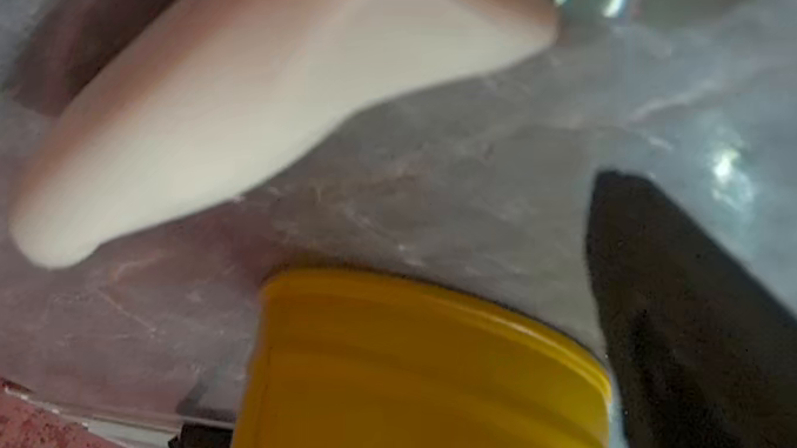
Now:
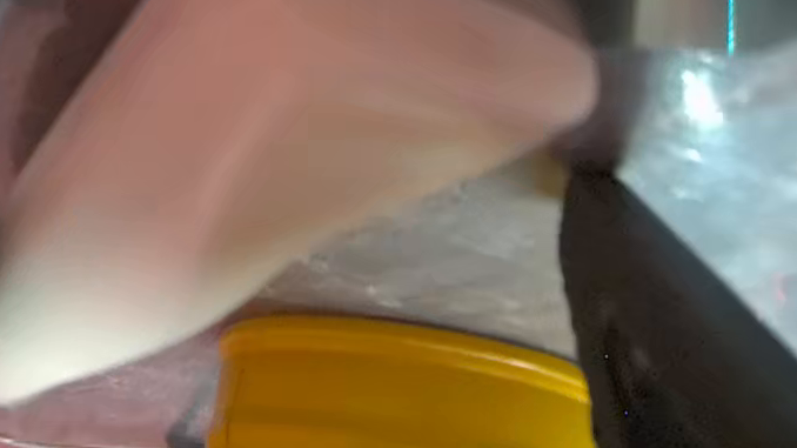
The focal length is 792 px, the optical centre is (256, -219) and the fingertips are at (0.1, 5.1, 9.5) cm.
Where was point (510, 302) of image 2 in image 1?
[514, 268]
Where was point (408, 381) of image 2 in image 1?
[423, 329]
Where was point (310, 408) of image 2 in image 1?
[340, 342]
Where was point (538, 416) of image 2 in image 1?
[531, 371]
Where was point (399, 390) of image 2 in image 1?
[415, 336]
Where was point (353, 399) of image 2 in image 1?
[376, 339]
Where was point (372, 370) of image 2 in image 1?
[393, 318]
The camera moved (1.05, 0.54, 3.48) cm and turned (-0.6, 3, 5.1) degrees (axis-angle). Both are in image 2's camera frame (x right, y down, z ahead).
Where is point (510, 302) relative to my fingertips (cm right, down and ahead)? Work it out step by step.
In image 1: (514, 268)
Lens distortion: small, but non-square pixels can throw off triangulation
Depth by eye: about 13.8 cm
Right of the camera: about 4.4 cm
Down from the camera: about 8.5 cm
Offset = (right, down, depth) - fingertips = (4.4, 8.5, 13.8) - (0.1, 5.1, 9.5) = (4.3, 3.4, 4.3) cm
Would the fingertips close on that exact spot? no
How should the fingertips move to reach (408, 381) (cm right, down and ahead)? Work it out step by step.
In image 1: (423, 329)
Lens distortion: small
Without the rotation = (423, 329) rotated by (0.6, -3, -5.1) degrees = (426, 296)
Disparity in y = 296 - 381 = -85 px
Pixels from centre = 296 - (-219) = 515 px
Depth = (focal length * move down - pixels from centre * move ahead) / disparity = (792 * 0.54 - 515 * 3.48) / (-85) = (427.68 - 1792.2) / (-85) = -1364.52 / (-85) = 16.1 cm
Right of the camera: about 3.1 cm
Down from the camera: about 11.4 cm
Offset = (right, down, depth) - fingertips = (3.1, 11.4, 16.1) - (0.1, 5.1, 9.5) = (3.0, 6.3, 6.6) cm
Would the fingertips close on that exact spot? no
